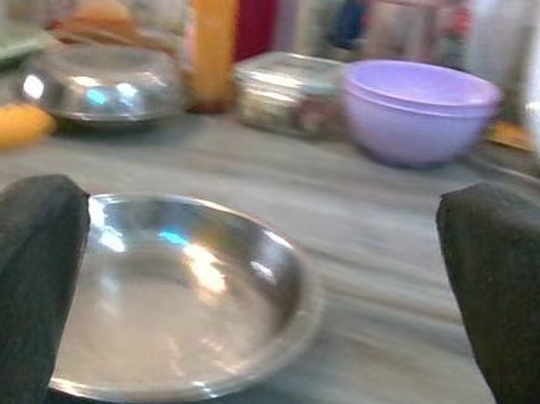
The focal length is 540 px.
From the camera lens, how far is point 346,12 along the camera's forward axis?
26.97 inches

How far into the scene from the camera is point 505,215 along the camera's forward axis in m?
0.082

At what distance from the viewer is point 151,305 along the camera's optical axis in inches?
10.03

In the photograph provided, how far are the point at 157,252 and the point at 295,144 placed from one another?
0.823 feet

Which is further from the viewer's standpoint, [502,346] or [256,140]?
[256,140]

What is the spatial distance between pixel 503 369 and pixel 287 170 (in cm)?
36.3

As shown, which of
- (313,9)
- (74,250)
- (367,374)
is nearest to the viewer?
(74,250)

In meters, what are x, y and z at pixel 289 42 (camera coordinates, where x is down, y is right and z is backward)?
(-0.232, 0.027, -0.769)

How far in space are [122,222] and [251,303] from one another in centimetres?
8.8

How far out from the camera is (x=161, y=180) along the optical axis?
1.297ft

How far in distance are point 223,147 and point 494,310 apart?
40.8 centimetres

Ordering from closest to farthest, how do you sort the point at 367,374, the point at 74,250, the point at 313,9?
the point at 74,250 → the point at 367,374 → the point at 313,9

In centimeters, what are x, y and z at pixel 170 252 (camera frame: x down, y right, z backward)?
(2.7, -5.4, -28.4)

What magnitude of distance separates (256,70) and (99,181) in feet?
0.735

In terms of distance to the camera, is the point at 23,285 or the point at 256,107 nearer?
the point at 23,285

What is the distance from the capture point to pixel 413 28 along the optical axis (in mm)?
578

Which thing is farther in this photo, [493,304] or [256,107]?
[256,107]

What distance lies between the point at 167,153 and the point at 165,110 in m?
0.061

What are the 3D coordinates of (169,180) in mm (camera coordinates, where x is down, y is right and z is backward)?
(-17, -76, -397)

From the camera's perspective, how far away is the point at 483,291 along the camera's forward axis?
0.086 m

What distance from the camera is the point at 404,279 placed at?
1.000 feet

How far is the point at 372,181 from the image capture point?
1.435 ft

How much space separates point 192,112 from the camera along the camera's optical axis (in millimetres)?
567
